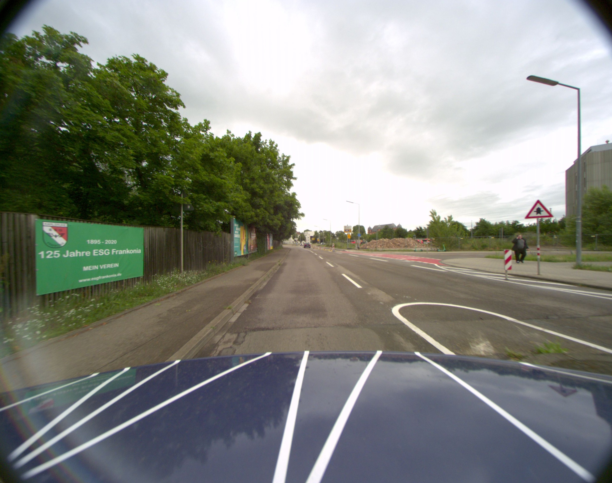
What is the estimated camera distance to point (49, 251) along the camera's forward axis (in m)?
4.39

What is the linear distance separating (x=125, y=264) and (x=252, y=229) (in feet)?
43.1

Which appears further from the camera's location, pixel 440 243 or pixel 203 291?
pixel 440 243

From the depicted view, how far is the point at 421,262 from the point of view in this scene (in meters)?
18.9

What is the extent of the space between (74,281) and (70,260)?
0.48 meters

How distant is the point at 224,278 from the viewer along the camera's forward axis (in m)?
9.30

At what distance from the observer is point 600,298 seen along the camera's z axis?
20.6 feet

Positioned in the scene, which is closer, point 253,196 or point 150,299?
point 150,299

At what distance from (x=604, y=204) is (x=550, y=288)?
35.9 metres

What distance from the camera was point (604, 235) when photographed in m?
26.1

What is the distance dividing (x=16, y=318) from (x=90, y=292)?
1.34 meters

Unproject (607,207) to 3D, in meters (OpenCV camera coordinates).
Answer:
(39.06, -4.70, 27.92)

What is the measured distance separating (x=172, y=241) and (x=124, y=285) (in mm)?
2362

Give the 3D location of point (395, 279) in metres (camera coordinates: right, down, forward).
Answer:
(4.21, 1.68, 10.23)

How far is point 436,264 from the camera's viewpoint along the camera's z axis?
17528mm

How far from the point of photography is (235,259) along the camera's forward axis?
13978 millimetres

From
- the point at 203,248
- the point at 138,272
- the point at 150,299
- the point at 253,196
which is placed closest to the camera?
the point at 150,299

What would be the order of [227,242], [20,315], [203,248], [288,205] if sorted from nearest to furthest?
[20,315] < [203,248] < [227,242] < [288,205]

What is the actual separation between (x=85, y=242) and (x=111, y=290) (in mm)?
1414

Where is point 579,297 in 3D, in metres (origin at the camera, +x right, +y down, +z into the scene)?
(8.48, 1.66, 6.70)

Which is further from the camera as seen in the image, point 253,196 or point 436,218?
point 436,218

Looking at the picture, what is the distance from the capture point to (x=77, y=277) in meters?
4.87

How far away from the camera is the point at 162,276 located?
7520 millimetres
